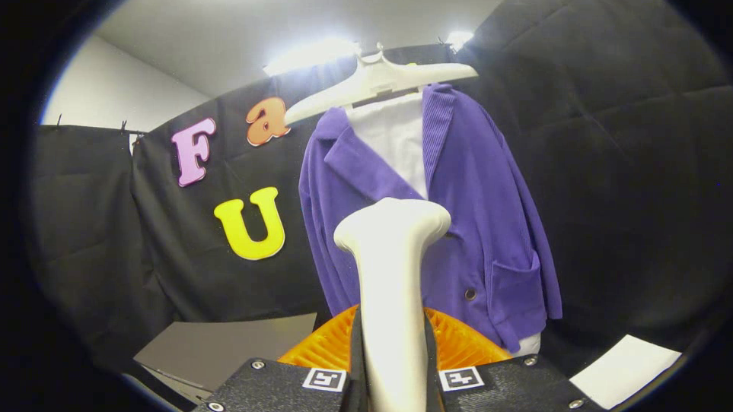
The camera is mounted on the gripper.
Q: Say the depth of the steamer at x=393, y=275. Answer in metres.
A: 0.128
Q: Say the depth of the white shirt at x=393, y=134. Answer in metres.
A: 0.399
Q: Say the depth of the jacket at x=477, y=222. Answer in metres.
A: 0.365
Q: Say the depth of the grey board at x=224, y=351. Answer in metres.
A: 0.374
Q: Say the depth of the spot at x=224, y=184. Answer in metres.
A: 0.979
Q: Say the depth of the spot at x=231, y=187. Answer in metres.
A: 0.984
